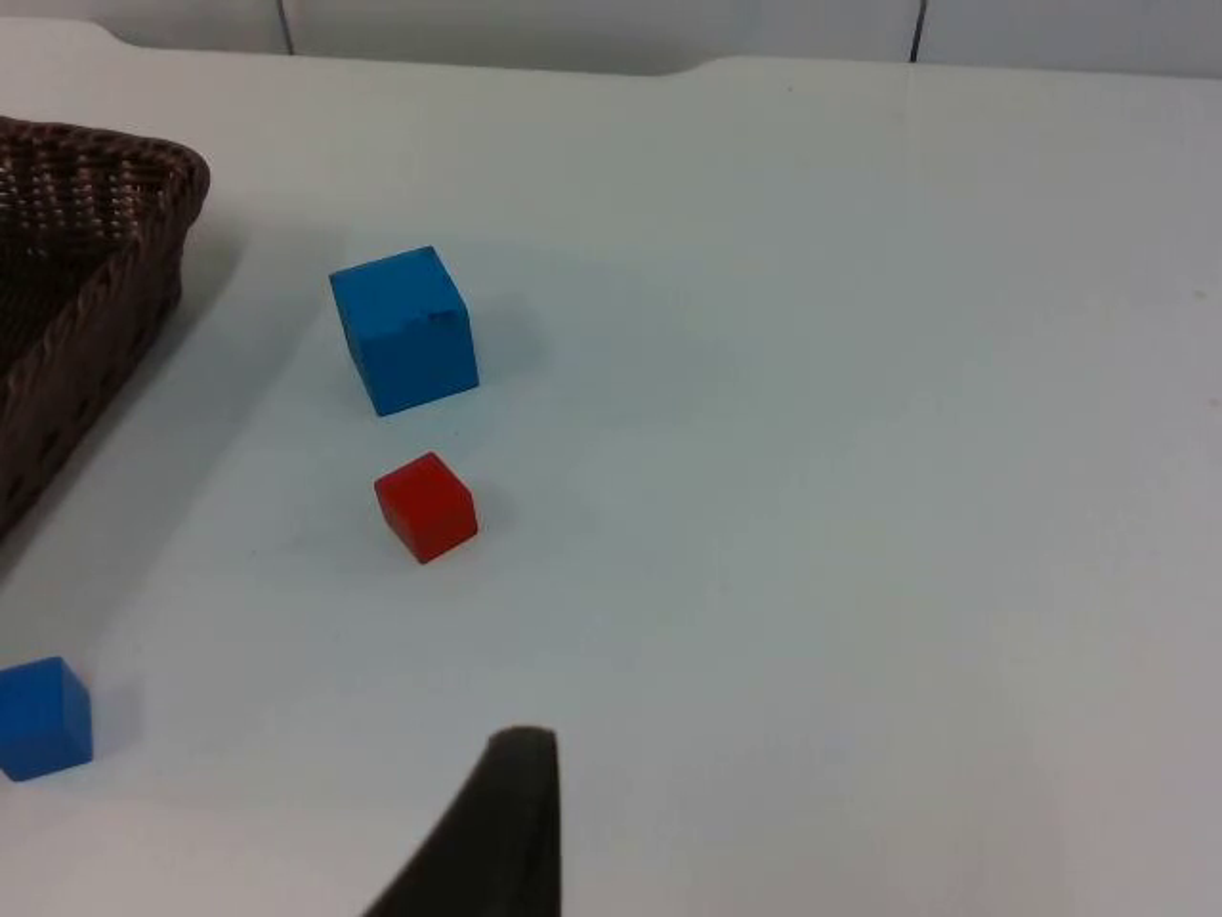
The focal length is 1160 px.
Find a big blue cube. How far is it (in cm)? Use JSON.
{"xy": [403, 331], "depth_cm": 49.8}
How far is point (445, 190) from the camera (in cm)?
64.3
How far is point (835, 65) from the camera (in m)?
0.717
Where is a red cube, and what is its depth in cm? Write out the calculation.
Position in the image: (424, 505)
Edge pixels: (405, 465), (452, 548)
Apparent size = √((452 − 405)² + (548 − 465)²) = 95 px
Actual size ≈ 3.9 cm
Depth = focal length × actual size ÷ apparent size = 1160 × 3.9 ÷ 95 = 47.6 cm
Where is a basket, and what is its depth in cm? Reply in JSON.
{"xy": [96, 287], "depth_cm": 47.8}
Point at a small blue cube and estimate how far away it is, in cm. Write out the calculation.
Position in the image: (42, 717)
Edge pixels: (46, 660), (46, 774)
Apparent size = 774 − 660 = 114 px
Actual size ≈ 4.1 cm
Depth = focal length × actual size ÷ apparent size = 1160 × 4.1 ÷ 114 = 41.7 cm
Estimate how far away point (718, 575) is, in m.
0.470
